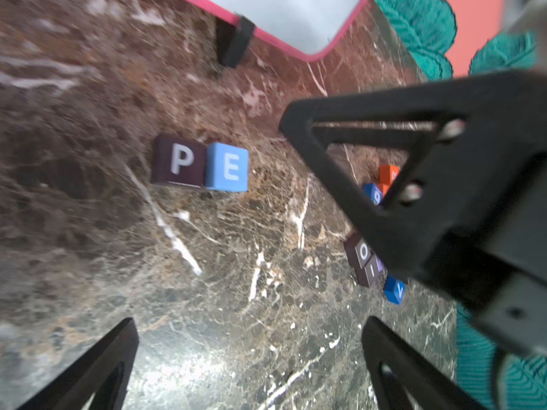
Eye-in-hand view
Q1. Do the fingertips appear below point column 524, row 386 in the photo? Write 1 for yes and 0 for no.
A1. 0

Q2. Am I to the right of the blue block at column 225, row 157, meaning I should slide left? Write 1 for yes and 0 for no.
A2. 1

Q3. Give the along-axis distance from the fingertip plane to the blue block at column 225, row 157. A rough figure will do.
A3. 10 cm

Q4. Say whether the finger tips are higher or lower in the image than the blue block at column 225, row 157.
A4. lower

